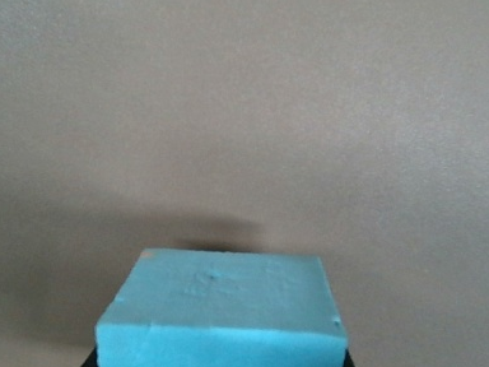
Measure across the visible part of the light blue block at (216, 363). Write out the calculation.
Real size ≈ 6.2 cm
Endpoints: (98, 363), (341, 363)
Size in pixels = 341 − 98 = 243 px
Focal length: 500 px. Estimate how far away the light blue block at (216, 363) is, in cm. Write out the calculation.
Distance = focal length × real size / size in pixels = 500 × 6.2 / 243 = 12.8 cm
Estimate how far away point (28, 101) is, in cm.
18.7
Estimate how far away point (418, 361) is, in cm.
23.4
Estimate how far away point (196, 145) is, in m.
0.20
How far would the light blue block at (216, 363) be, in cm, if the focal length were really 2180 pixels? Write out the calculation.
Distance = focal length × real size / size in pixels = 2180 × 6.2 / 243 = 55.6 cm
